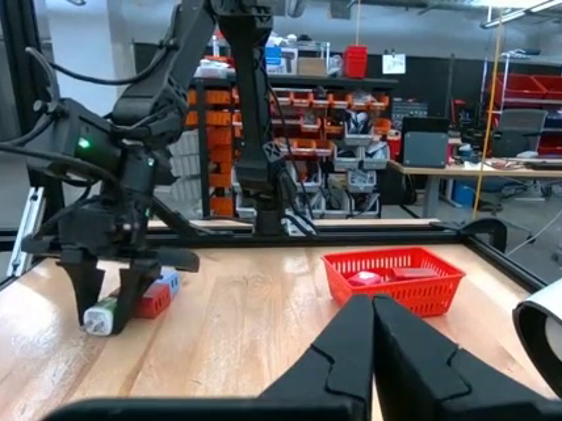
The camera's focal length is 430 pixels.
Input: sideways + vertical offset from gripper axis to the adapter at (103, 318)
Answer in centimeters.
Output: Left: 25.5 cm and down: 18.8 cm.
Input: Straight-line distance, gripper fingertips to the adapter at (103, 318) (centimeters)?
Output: 43.9 cm.
